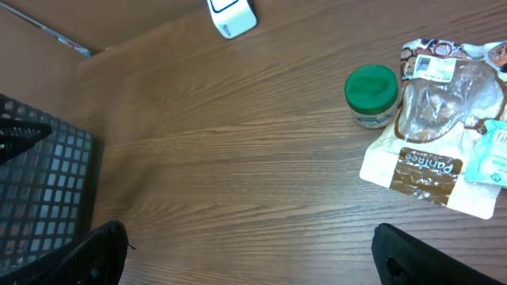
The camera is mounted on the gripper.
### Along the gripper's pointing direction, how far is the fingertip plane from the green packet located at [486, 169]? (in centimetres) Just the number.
18.4

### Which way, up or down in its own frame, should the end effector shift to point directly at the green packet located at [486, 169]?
down

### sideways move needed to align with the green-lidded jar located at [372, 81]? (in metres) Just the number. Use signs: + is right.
0.159

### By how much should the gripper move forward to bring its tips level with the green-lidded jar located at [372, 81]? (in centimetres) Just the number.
26.9

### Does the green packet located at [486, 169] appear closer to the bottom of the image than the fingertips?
no

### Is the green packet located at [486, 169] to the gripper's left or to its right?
right

